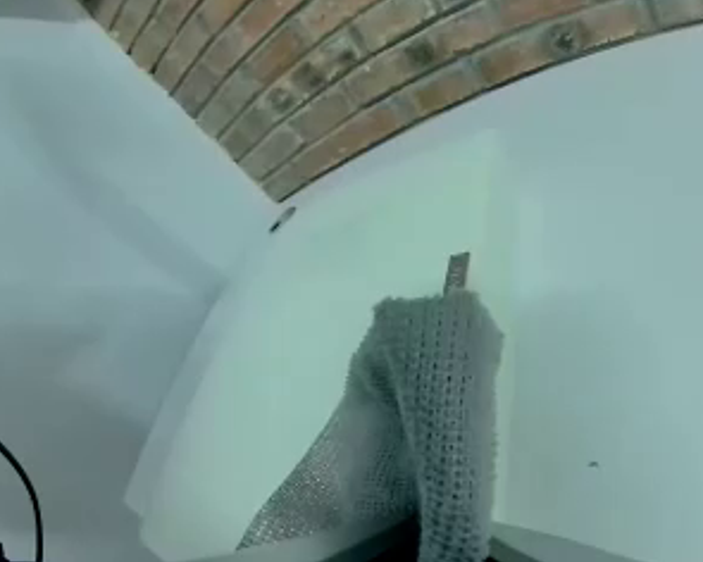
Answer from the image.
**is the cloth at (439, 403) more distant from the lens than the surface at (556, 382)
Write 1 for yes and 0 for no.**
0

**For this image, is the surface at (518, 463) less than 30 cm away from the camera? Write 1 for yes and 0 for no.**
1

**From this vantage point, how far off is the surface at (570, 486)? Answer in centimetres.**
11.6 cm

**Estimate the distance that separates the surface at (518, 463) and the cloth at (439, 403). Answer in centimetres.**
10.4 cm

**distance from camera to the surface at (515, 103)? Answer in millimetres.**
408 mm

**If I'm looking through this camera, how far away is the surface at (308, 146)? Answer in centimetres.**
66.7 cm

